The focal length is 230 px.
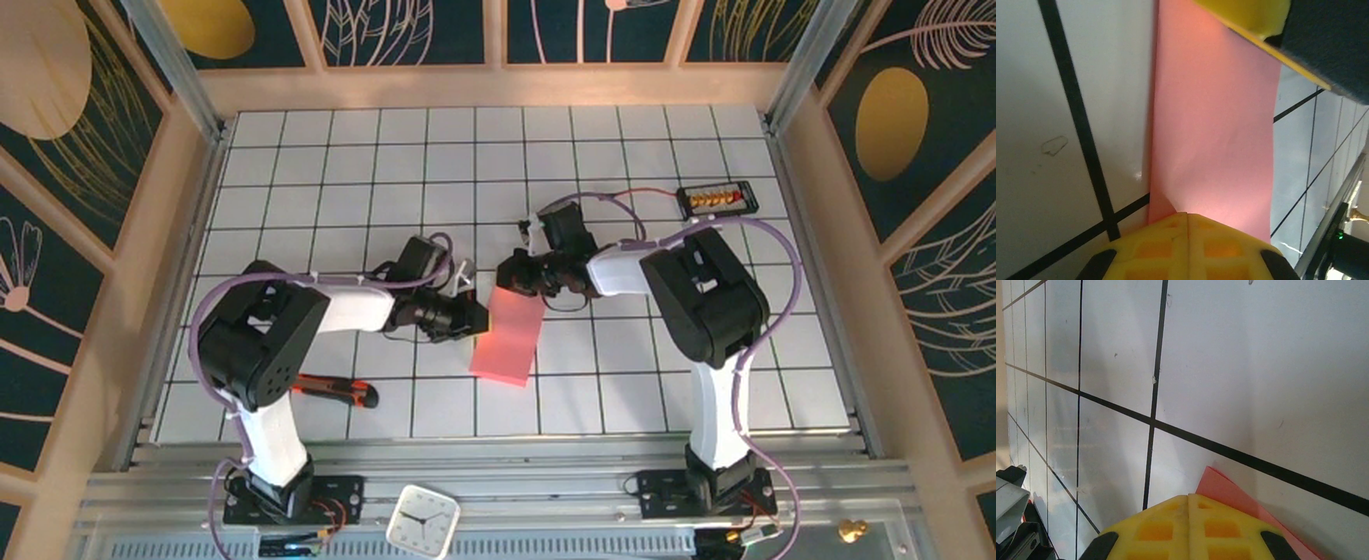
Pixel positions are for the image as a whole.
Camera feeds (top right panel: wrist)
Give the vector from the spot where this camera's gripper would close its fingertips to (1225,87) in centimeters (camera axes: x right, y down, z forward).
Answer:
(1.9, -5.9, 1.1)

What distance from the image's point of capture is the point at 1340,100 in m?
0.27

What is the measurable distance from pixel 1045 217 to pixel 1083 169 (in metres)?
0.01

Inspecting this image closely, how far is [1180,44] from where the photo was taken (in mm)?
81

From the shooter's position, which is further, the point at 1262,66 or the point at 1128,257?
the point at 1262,66

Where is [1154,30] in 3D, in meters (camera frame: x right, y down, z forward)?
(-0.009, -0.035, 0.073)

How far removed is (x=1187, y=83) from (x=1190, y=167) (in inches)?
1.36

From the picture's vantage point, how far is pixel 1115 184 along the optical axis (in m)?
0.07

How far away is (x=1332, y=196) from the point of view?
13.97 inches

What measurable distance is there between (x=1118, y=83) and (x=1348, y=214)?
1.976ft

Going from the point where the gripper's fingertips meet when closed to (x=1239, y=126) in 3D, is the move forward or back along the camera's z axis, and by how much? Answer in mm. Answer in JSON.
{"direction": "forward", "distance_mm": 25}

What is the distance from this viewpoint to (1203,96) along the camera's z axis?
0.10m

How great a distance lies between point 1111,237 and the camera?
0.251 ft

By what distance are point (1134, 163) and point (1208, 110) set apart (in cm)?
4.1

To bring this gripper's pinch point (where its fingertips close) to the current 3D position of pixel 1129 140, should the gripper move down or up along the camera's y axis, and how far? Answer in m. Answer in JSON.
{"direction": "up", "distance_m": 0.035}

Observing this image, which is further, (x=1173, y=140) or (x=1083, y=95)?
(x=1173, y=140)

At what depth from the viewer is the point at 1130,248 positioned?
65mm

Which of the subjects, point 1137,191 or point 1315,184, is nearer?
point 1137,191

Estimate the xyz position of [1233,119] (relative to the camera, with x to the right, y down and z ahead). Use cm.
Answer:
(2.5, -1.1, 11.4)

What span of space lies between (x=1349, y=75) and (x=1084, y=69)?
0.07 m

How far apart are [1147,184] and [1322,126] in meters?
0.22

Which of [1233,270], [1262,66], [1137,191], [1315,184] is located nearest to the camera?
[1233,270]

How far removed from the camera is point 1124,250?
0.06m

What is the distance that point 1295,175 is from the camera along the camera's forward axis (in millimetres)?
202

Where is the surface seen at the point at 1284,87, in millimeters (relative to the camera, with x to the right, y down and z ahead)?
(67, -35, 149)

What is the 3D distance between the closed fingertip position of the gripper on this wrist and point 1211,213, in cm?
2.6

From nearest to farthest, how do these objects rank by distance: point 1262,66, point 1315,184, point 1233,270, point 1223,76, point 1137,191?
point 1233,270, point 1137,191, point 1223,76, point 1262,66, point 1315,184
